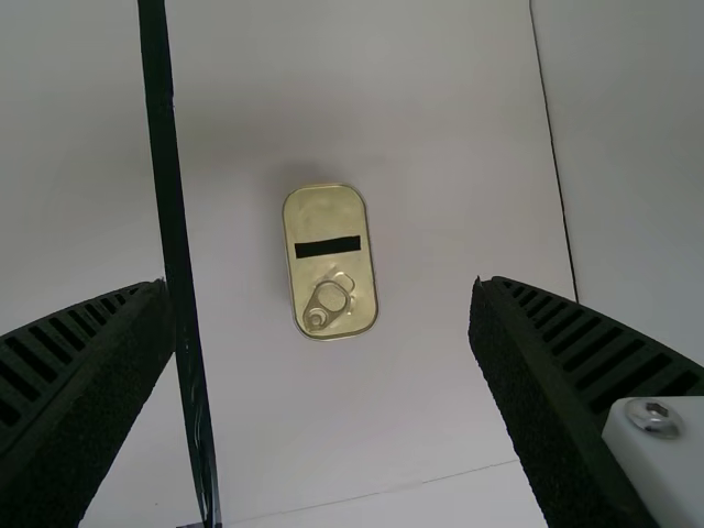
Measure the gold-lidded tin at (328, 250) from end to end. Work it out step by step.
Physical span ≈ 10.0 cm
Edges: (321, 185), (338, 338)
Span in the image = sqrt((338 - 321)^2 + (338 - 185)^2) = 154 px
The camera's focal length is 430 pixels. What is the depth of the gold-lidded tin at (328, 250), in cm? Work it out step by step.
Depth = focal length * physical span / span in the image = 430 * 10.0 / 154 = 27.9 cm
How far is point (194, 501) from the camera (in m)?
0.300
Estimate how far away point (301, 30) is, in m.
0.339
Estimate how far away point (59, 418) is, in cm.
6.7
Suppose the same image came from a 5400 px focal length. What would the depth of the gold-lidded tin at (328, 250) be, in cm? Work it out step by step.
Depth = focal length * physical span / span in the image = 5400 * 10.0 / 154 = 350.6 cm
